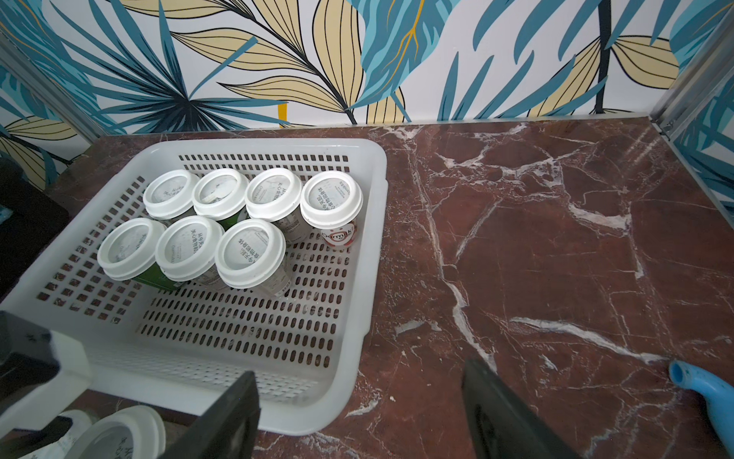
To reach the yogurt cup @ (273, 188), what x, y, z offset in centimetres should be added to the fingertip position? Axes are the camera's: x right, y down, z forward.
(-10.7, -9.2, 22.0)
Compute the offset of the white lid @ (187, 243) from the fingertips (where they meet when closed) in the camera frame, x right, y down, z forward, in centimetres.
(-19.7, -3.2, 19.6)
